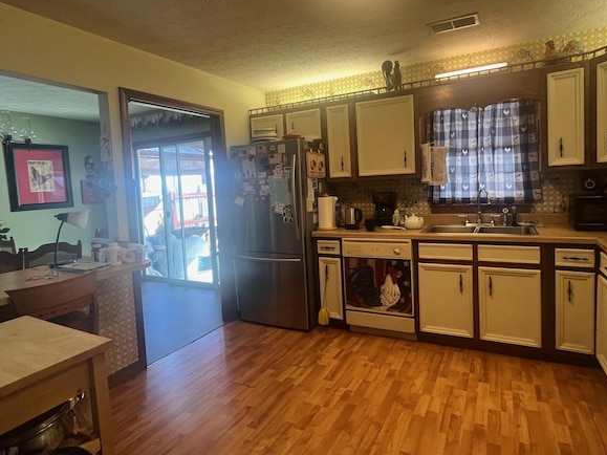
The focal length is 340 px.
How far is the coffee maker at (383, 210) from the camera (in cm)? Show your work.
Opposite edges: (384, 191), (384, 225)
Actual span ≈ 32.8 cm
Apparent span = 225 − 191 = 34 px
Distance from the camera = focal length × actual span ÷ apparent span = 340 × 32.8 ÷ 34 = 328.0 cm
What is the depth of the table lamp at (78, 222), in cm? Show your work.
Opposite edges: (58, 213), (56, 266)
Actual span ≈ 32.5 cm
Apparent span = √((58 − 56)² + (266 − 213)²) = 53 px
Distance from the camera = focal length × actual span ÷ apparent span = 340 × 32.5 ÷ 53 = 208.5 cm
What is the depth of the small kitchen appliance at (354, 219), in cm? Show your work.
Opposite edges: (352, 206), (352, 229)
Actual span ≈ 22.6 cm
Apparent span = 229 − 206 = 23 px
Distance from the camera = focal length × actual span ÷ apparent span = 340 × 22.6 ÷ 23 = 334.1 cm
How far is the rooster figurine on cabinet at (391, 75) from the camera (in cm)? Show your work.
Opposite edges: (389, 60), (394, 89)
Actual span ≈ 28.1 cm
Apparent span = √((394 − 389)² + (89 − 60)²) = 29 px
Distance from the camera = focal length × actual span ÷ apparent span = 340 × 28.1 ÷ 29 = 329.4 cm
